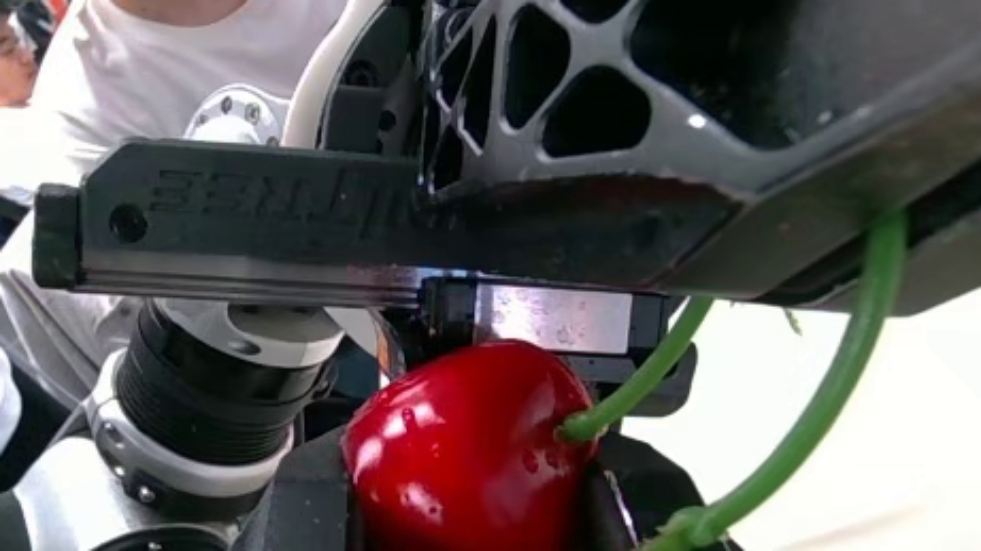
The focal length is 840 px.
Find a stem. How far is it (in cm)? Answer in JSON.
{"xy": [822, 405], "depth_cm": 6.1}
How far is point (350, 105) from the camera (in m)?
0.119
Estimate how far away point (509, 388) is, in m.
0.079
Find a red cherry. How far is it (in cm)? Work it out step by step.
Pixel: (458, 469)
Edges: (363, 512), (591, 460)
Size in pixels = √((591 - 363)² + (512 - 460)²) = 234 px
Physical size ≈ 2.2 cm
Depth = focal length × physical size / size in pixels = 840 × 2.2 / 234 = 7.9 cm
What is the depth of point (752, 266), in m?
0.063
